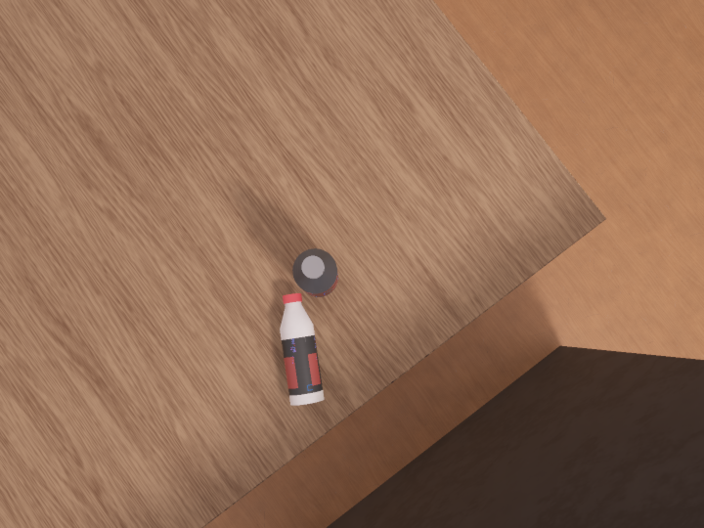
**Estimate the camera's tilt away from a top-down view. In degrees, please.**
about 6°

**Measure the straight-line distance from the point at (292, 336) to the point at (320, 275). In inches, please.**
about 6.7 inches

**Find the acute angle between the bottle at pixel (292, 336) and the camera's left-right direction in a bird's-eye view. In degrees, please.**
about 81°

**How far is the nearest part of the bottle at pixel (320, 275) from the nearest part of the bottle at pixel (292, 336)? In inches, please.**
about 0.2 inches

